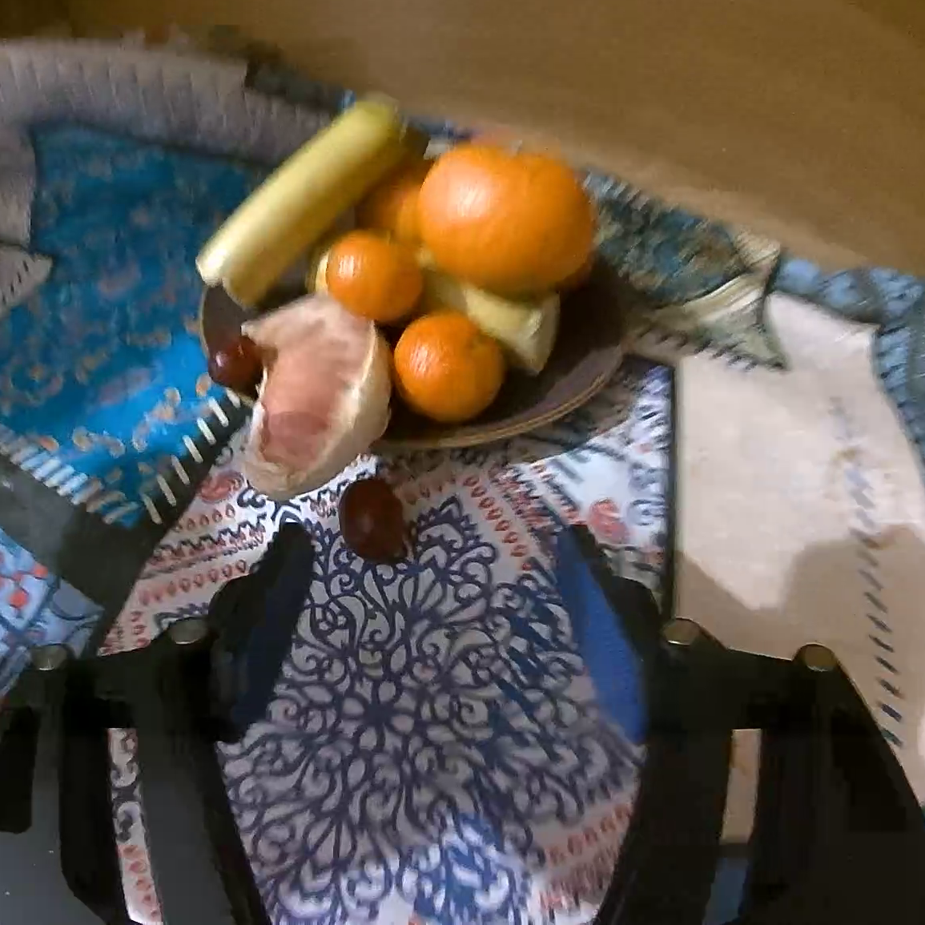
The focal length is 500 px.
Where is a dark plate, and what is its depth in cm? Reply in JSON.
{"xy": [585, 359], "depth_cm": 19.1}
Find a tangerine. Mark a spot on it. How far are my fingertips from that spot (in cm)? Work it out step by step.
Where the fingertips would meet: at (436, 550), depth ≈ 12.9 cm
Tangerine: at (372, 275), depth ≈ 15.9 cm
Forward = object depth − fingertip depth = 15.9 − 12.9 = 3.0 cm
Right of the fingertips ≈ -2.1 cm
Down from the fingertips ≈ -8.3 cm
Total distance = √(forward² + right² + down²) = √(3.0² + (-2.1)² + (-8.3)²) = 9.1 cm
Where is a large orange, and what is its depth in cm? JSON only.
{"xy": [505, 222], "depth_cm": 14.5}
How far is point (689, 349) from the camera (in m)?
0.219
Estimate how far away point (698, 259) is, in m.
0.261
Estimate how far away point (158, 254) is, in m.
0.260
